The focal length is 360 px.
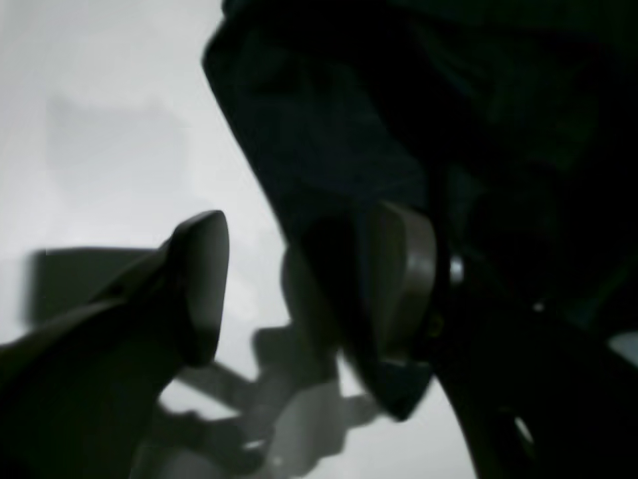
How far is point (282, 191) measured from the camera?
15.6cm

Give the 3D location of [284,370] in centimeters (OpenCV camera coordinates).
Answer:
(-1.5, 5.5, 15.2)

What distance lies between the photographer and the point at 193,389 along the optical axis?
13.6 centimetres

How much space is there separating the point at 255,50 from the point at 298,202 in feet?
0.21

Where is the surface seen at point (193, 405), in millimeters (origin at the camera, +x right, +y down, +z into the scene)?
(-48, 63, 135)

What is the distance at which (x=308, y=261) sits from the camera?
0.16 meters

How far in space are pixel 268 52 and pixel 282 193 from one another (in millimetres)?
59

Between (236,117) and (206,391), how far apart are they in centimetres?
11.0

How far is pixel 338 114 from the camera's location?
0.17 m

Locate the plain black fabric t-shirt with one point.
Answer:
(408, 100)

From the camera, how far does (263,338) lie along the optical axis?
0.15 meters

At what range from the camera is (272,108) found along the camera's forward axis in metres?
0.15

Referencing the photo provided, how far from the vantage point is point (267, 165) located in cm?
15.3

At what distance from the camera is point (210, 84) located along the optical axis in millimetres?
142
